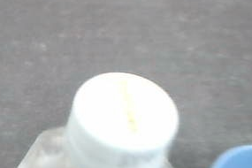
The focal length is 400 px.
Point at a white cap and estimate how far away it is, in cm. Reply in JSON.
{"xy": [123, 119], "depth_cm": 11.3}
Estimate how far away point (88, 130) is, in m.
0.11
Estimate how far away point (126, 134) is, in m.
0.11
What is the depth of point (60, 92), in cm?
41.4
